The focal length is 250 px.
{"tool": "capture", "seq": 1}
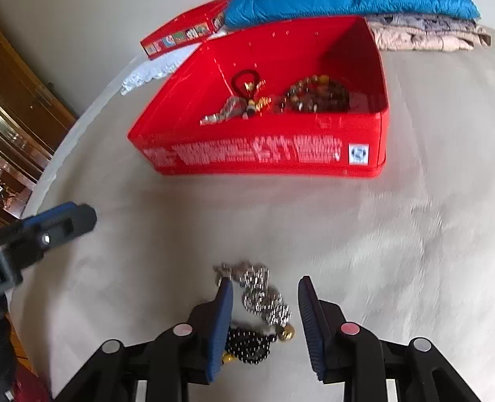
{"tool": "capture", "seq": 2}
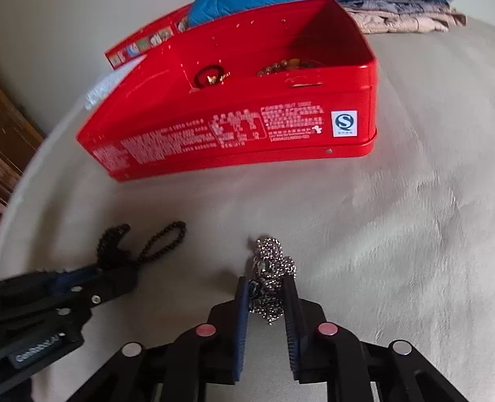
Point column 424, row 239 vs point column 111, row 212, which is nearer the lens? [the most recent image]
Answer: point column 424, row 239
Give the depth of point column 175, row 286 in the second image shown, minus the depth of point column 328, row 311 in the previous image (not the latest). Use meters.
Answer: 0.056
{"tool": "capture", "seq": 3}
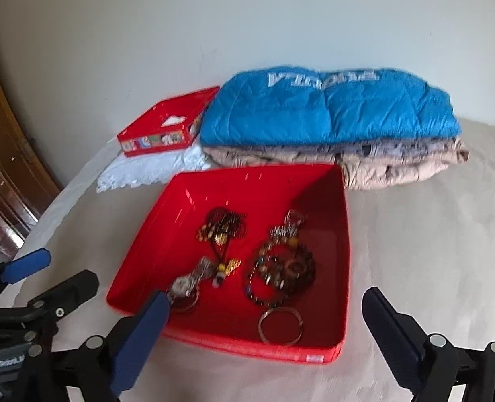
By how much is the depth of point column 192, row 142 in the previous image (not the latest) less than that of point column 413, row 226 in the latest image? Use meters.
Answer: 0.106
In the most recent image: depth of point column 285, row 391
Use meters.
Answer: 0.179
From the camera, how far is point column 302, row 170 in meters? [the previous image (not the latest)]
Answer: 0.162
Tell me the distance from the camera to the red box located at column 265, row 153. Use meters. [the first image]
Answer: 0.200
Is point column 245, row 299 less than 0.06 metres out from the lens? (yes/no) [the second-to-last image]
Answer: No.
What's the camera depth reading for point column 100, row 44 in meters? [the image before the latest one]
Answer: 0.673
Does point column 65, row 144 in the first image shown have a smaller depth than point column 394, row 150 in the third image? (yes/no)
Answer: No.
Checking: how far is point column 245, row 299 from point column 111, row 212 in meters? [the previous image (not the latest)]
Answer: 0.173
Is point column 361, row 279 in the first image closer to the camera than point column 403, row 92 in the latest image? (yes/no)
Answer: Yes.
